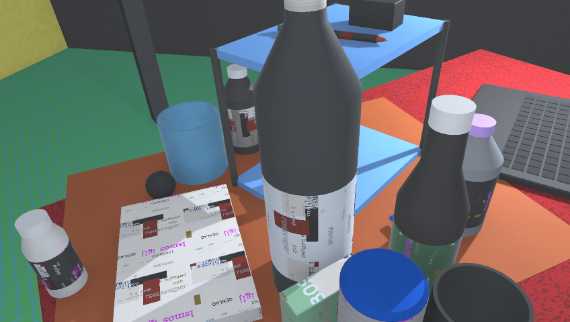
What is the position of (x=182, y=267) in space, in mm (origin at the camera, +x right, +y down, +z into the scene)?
(-115, 121, 440)

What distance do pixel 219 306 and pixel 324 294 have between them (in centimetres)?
11.8

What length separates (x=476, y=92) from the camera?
31.40 inches

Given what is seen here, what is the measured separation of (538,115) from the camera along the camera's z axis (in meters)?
0.685

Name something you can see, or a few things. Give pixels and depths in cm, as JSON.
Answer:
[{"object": "book", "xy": [183, 261], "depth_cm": 44.7}, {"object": "bottle", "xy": [435, 191], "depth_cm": 30.5}]

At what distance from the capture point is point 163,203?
0.533 meters

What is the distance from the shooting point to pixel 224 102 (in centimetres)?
50.8

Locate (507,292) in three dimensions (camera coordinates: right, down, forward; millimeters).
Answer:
(173, 102, 303)

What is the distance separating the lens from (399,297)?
27.9cm

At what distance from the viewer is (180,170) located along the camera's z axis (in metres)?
0.584

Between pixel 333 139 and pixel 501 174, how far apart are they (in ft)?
1.257

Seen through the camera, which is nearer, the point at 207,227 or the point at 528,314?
the point at 528,314

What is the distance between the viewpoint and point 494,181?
439 millimetres

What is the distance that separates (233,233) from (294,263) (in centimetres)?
12.5

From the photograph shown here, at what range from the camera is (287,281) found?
0.402m

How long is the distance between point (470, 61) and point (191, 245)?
796 millimetres

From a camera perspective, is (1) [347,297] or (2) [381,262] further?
(2) [381,262]

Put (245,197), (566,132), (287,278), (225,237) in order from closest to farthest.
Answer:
(287,278) < (225,237) < (245,197) < (566,132)
